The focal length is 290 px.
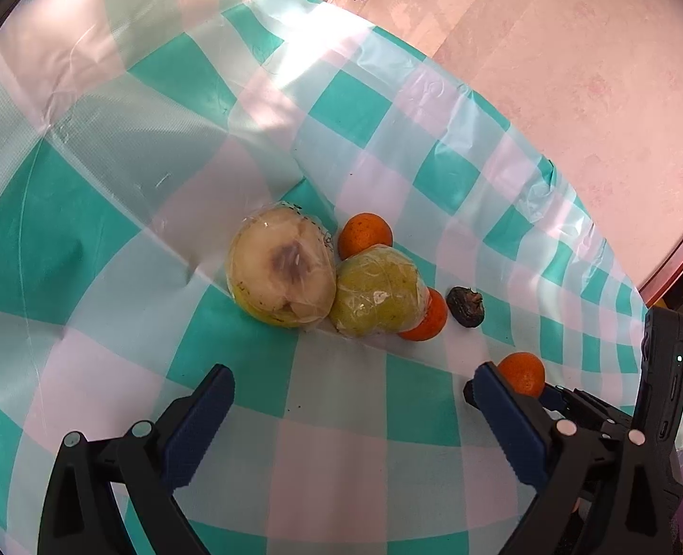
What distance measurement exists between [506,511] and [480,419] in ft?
0.241

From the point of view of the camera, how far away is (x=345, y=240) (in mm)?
202

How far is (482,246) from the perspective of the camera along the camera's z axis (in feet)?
0.975

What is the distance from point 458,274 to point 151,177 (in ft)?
0.877

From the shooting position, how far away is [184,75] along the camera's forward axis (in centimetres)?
9.7

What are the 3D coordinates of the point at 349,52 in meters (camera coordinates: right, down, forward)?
(0.004, -0.197, 0.200)

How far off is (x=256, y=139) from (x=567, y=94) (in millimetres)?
871

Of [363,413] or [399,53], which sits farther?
[399,53]

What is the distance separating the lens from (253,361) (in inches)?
5.20

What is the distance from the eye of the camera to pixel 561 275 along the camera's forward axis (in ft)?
1.056

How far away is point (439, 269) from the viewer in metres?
0.266

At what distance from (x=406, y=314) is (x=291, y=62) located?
21.4cm

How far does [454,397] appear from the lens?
175 mm

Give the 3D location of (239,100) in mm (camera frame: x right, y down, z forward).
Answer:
(-60, -102, 139)

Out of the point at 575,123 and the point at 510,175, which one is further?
the point at 575,123

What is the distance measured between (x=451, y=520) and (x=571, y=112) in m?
0.906

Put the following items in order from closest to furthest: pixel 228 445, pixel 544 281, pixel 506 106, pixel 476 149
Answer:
pixel 228 445
pixel 476 149
pixel 544 281
pixel 506 106

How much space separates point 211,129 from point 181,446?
0.376 ft

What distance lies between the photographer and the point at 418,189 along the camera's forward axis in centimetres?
25.5

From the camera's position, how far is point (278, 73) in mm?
184

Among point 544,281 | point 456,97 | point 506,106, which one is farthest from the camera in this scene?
point 506,106

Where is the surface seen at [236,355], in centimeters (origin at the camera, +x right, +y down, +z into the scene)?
(-5.0, 3.7, 13.0)

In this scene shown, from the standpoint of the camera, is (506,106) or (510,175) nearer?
(510,175)
